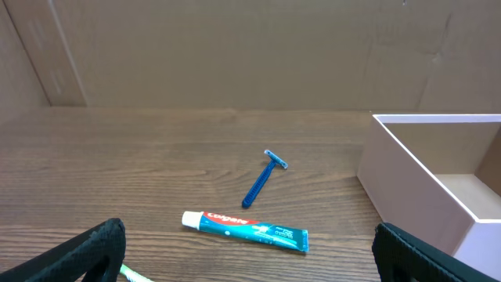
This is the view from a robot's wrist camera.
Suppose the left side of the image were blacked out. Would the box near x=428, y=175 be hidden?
no
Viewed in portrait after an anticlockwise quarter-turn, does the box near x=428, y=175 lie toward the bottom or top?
top
